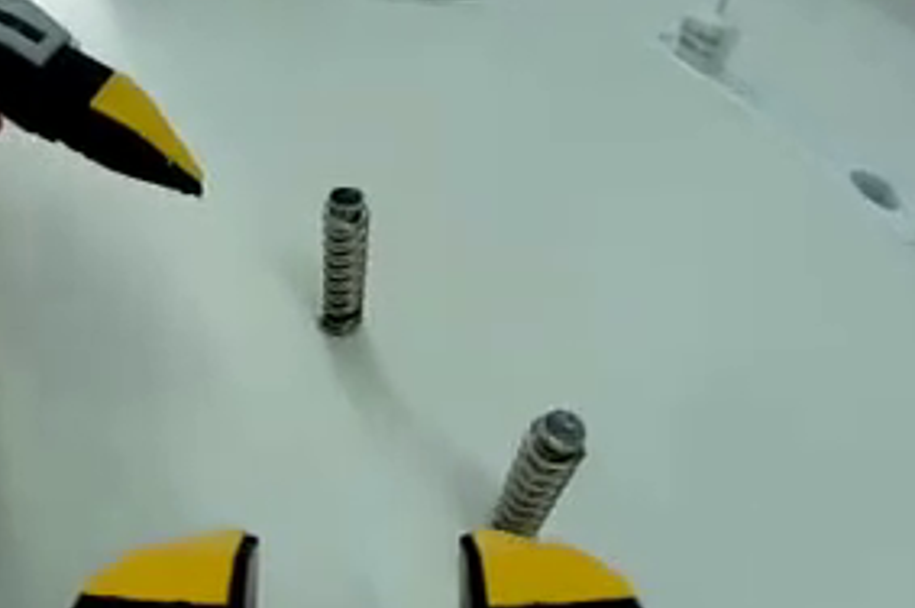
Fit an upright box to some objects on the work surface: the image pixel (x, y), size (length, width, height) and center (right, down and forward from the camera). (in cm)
metal spring: [344, 211], [1.3, 1.3, 5.7], [-4.0, -1.1, 22.9] cm

